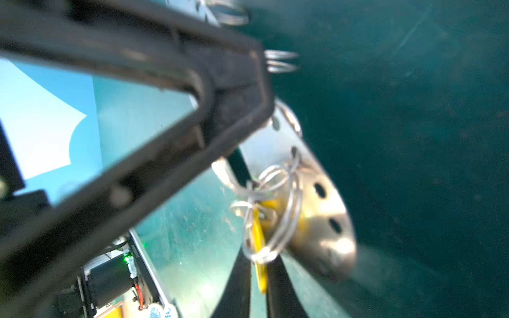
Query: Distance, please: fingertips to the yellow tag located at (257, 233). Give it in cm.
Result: ~1.6 centimetres
